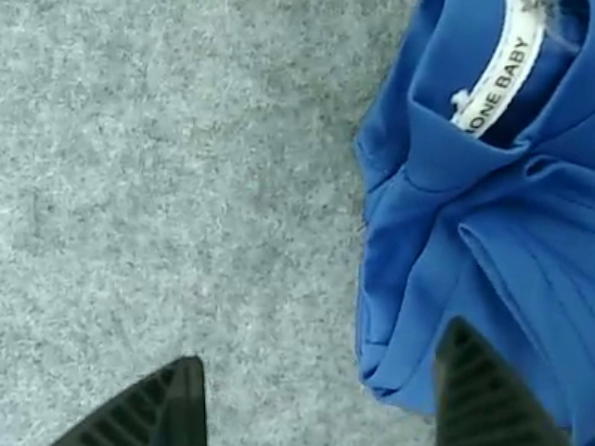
**Work out how far the spot at pixel (259,443) is from the camera's viewpoint. Use m. Answer in a sentence.**
Its depth is about 0.216 meters.

**How far do you reckon the spot at pixel (409,348) is from the spot at pixel (259,443)? Use m. Tell me briefly.**
roughly 0.058 meters

**the depth at the spot at pixel (394,363)? Use m. Answer in a sentence.**
That's 0.212 meters.

